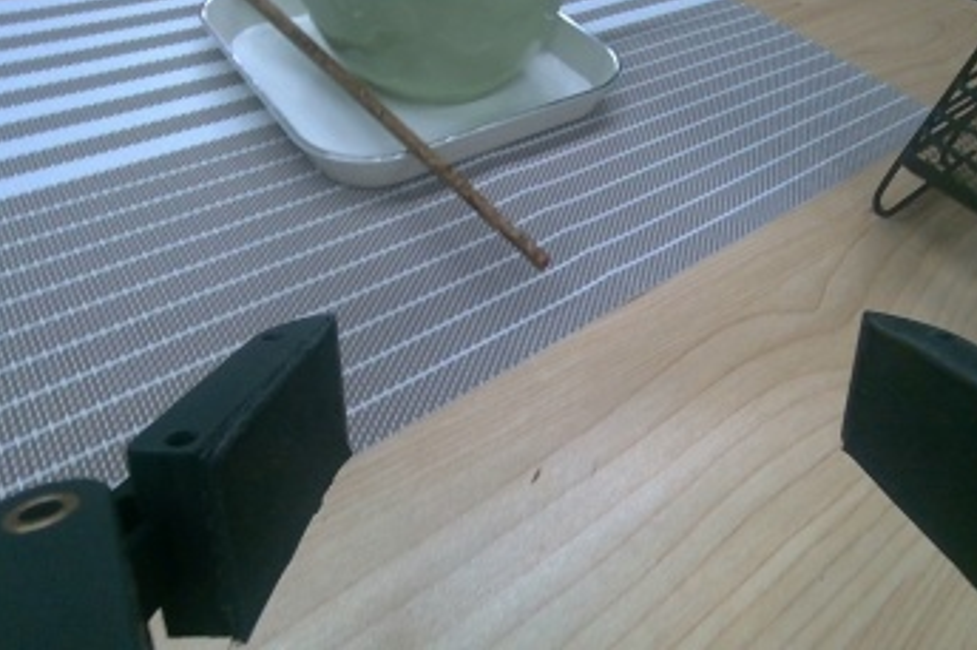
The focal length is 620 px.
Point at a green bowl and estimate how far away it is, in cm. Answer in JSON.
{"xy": [433, 32], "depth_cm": 22.5}
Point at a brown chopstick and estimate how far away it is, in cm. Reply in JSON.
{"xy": [359, 89], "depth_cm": 23.3}
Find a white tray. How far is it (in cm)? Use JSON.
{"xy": [330, 131], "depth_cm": 24.9}
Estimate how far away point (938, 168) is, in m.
0.227
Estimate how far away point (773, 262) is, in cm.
23.4
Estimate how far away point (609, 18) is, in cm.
34.6
